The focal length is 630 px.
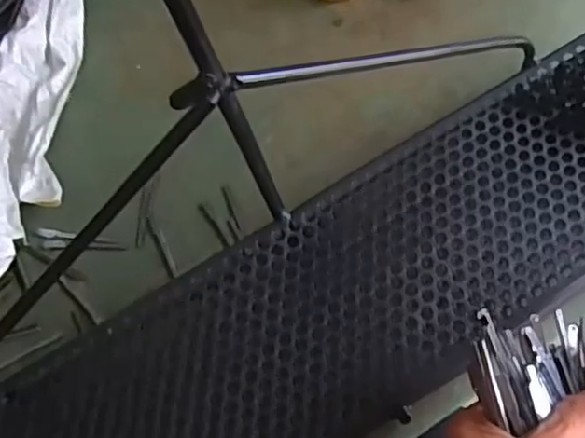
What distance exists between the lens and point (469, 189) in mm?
418

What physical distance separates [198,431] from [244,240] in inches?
4.76

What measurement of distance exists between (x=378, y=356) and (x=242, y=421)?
0.296 ft

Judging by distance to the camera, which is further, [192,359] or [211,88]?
[192,359]

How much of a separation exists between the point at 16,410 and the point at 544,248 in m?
0.345

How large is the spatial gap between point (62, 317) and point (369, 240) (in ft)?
0.807

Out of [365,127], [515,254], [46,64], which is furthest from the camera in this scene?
[46,64]

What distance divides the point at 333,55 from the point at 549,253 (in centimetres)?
27.4

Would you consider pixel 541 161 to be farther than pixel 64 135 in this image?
No

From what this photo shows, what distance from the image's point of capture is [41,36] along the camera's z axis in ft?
1.865

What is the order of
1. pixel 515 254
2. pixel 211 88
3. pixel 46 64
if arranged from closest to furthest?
pixel 211 88
pixel 515 254
pixel 46 64

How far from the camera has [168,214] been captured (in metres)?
0.525

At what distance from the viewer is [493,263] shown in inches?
15.68

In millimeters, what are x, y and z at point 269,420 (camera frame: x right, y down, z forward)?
(-12, 121, 397)

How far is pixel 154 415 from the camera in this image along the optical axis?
0.407 metres

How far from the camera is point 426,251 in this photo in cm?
40.8

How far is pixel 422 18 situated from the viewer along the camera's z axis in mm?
561

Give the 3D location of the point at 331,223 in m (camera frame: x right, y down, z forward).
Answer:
(0.028, 0.002, 0.430)

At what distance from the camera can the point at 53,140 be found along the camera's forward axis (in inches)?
22.12

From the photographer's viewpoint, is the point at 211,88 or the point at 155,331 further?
the point at 155,331

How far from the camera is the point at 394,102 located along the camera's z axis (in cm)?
52.7

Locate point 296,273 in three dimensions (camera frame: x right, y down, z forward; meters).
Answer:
(0.004, 0.035, 0.426)

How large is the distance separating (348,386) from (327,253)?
0.282 feet
